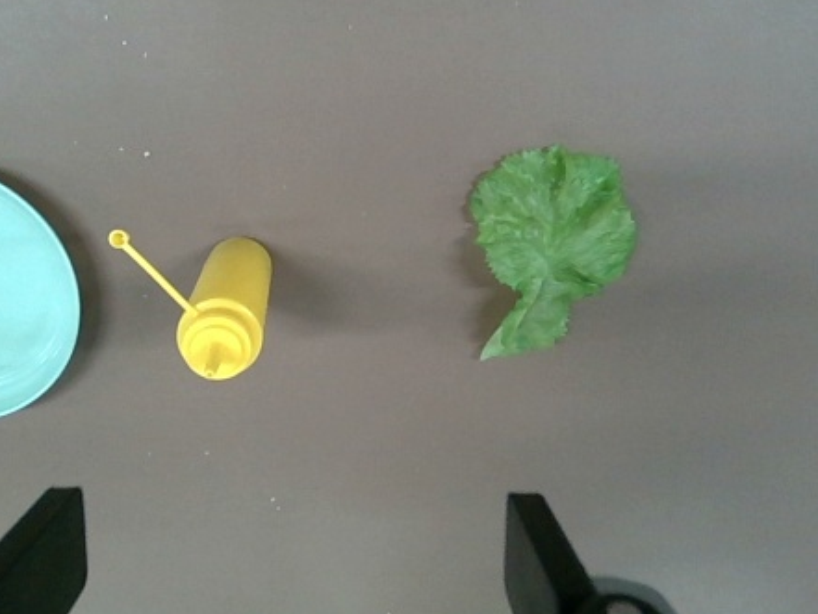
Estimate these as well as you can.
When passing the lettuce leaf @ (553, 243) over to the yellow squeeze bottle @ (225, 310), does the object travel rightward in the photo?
no
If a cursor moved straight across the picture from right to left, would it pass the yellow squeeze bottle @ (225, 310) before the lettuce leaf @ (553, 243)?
no
